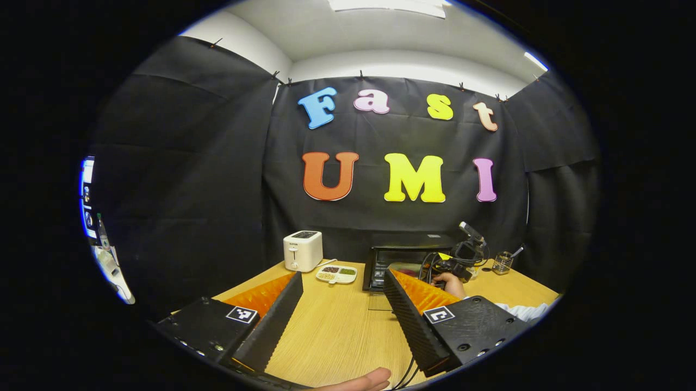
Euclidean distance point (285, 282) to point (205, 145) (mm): 810
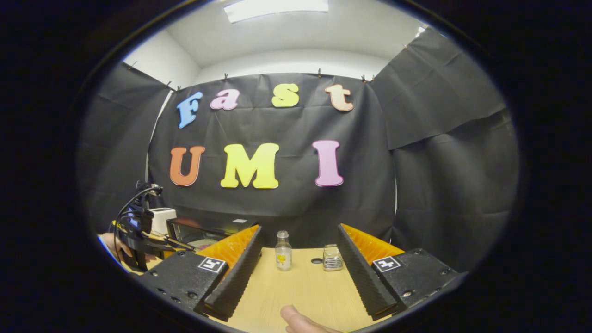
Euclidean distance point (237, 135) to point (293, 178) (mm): 469
